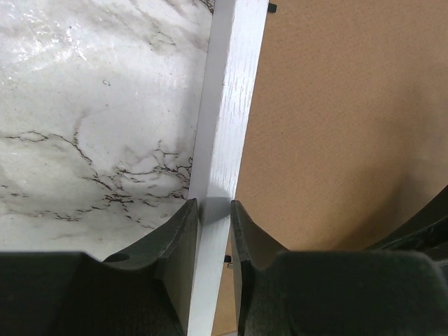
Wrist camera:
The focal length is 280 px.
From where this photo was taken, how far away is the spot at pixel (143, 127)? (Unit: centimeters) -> Roughly 14.6 centimeters.
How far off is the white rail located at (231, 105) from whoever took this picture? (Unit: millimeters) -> I'd estimate 138 millimeters.
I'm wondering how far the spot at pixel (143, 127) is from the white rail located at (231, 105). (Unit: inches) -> About 1.9 inches.
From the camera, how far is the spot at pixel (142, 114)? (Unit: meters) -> The depth is 0.144 meters.
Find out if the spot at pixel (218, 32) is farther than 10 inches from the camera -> no
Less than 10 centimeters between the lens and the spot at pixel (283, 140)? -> no
